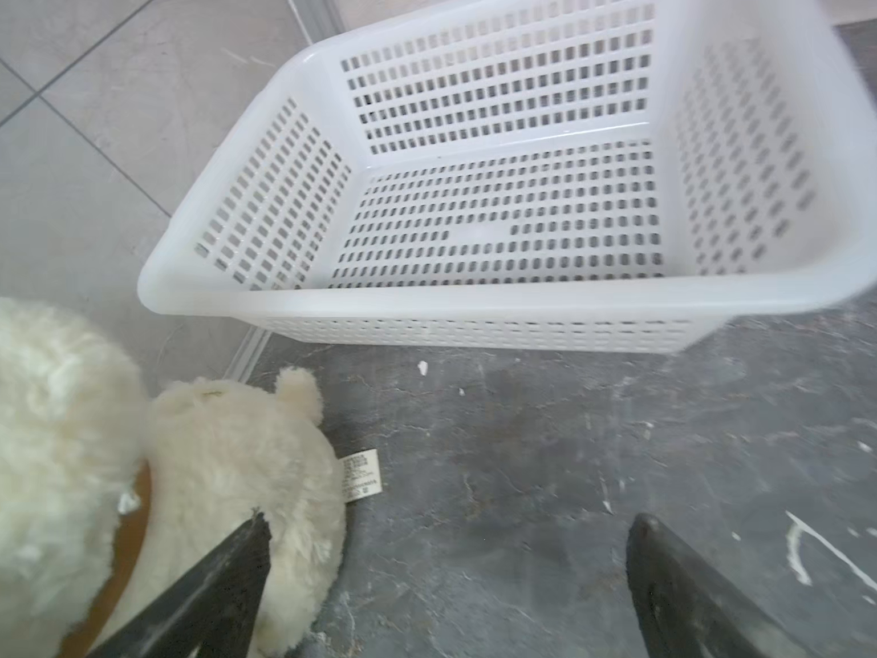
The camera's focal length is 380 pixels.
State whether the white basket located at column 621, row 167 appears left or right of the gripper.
right
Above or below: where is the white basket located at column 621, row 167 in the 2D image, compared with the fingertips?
above
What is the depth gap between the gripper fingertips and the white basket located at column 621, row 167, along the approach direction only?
24.7 cm
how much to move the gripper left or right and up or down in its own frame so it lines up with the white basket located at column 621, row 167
right 13.2 cm and up 5.8 cm
